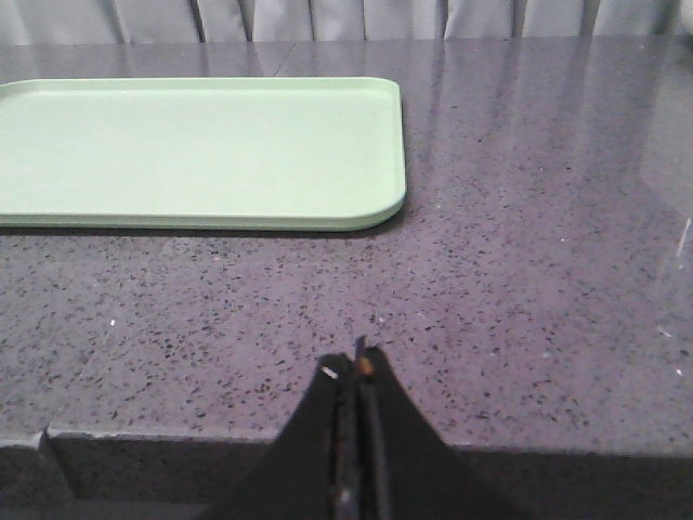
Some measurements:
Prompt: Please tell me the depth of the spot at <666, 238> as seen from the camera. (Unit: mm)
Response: Maybe 273 mm.

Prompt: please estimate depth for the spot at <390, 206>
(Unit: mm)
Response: The camera is 283 mm from the spot at <390, 206>.

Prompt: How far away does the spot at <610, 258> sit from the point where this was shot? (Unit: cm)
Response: Depth: 26.0 cm.

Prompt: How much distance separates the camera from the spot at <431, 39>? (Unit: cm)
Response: Its depth is about 70.1 cm.

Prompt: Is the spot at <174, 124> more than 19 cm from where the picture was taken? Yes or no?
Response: Yes.

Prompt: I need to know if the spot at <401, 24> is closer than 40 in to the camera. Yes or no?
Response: Yes.

